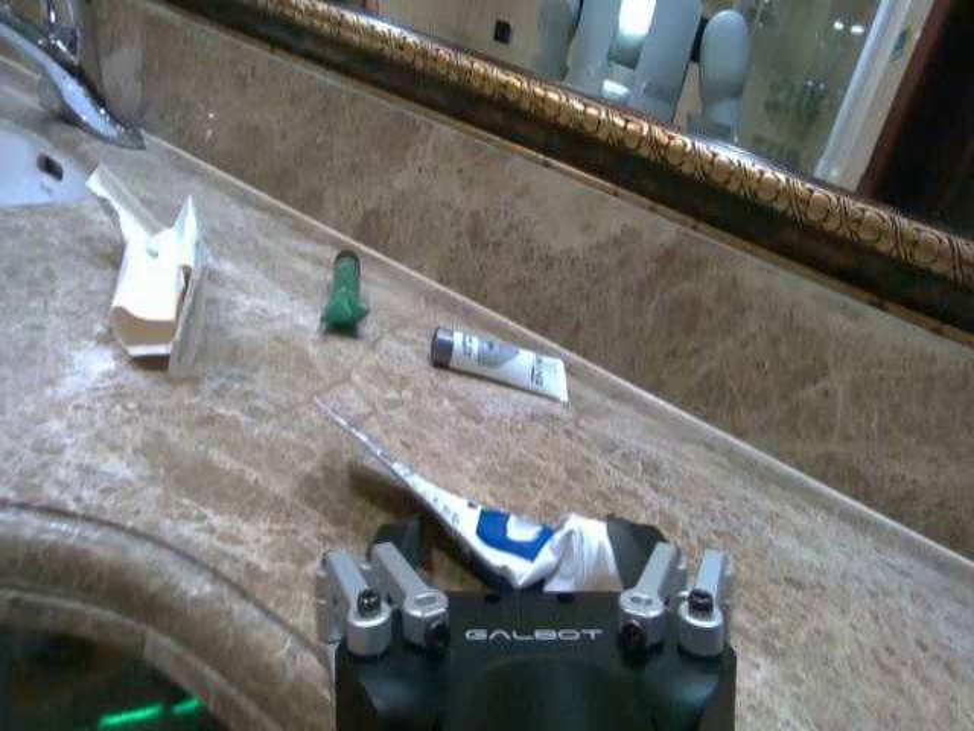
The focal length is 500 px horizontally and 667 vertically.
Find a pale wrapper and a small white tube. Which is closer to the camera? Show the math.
Pale wrapper: at (149, 280), depth ~ 30.1 cm
Small white tube: at (498, 364), depth ~ 38.9 cm
Comparison: 30.1 < 38.9
Closer to the camera: pale wrapper
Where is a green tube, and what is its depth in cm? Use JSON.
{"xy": [346, 294], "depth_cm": 37.8}
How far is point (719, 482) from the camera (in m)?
0.382
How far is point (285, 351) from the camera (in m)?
0.329
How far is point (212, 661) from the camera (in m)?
0.173
